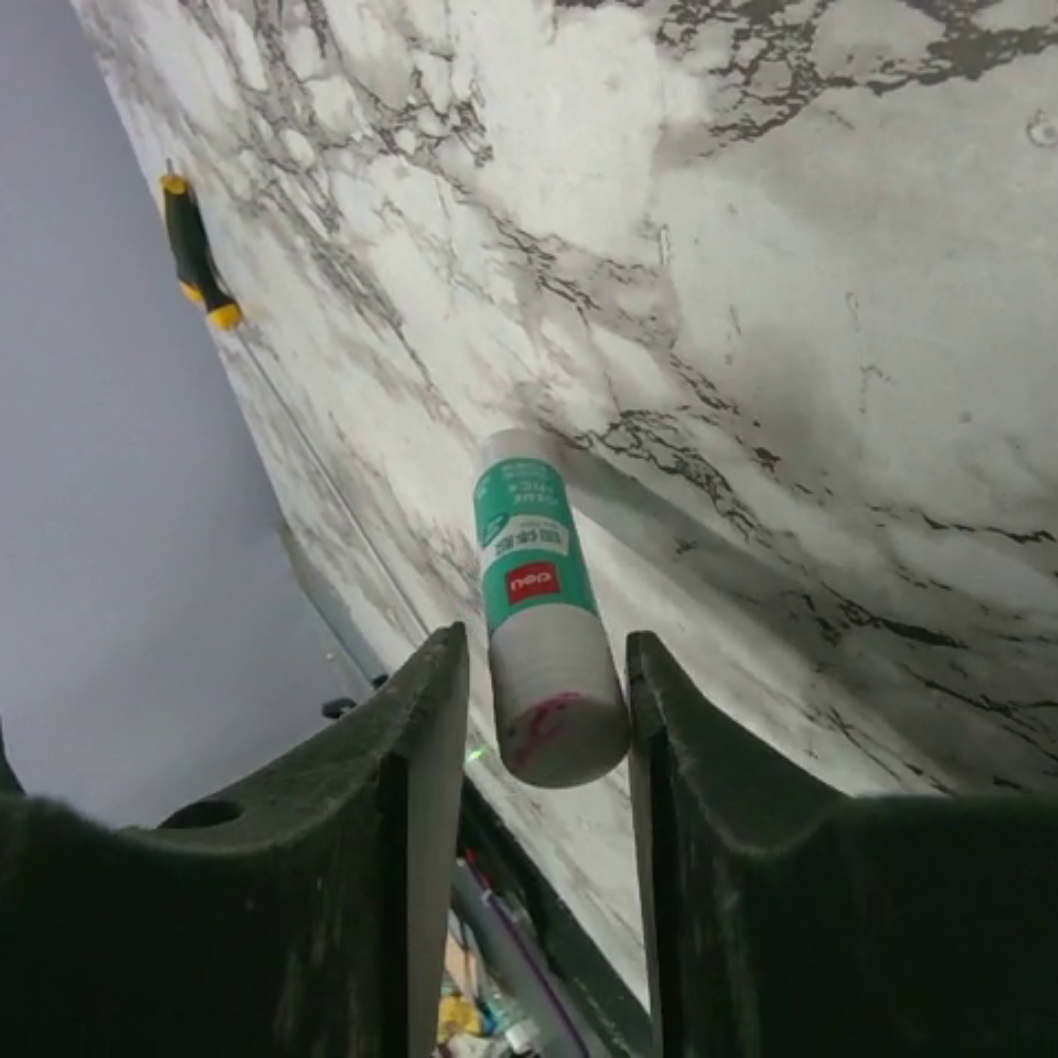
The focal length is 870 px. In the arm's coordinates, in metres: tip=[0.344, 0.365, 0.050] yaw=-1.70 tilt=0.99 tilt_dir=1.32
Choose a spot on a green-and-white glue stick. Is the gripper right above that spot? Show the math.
Green-and-white glue stick: at (530, 591)
Spot straight below the gripper: (695, 572)
Error right in the image: about -0.005 m
Error up in the image: about 0.009 m, ignoring height (the point only appears below the landing spot because of the viewpoint)
Image right, in the arm's axes = (cos(yaw), sin(yaw)) = (cos(-1.70), sin(-1.70)) = (-0.129, -0.992)
Image up, in the arm's axes = (-sin(yaw), cos(yaw)) = (0.992, -0.129)
Move = error right * image right + error up * image up = -0.005 * (-0.129, -0.992) + 0.009 * (0.992, -0.129) = (0.010, 0.004) m
Target = tip + move = (0.344, 0.365) + (0.010, 0.004) = (0.354, 0.369) m
Distance to move = sqrt(0.010^2 + 0.004^2) = 0.011 m
Lined up (within 0.02 m)? 0.011 < 0.02, so yes
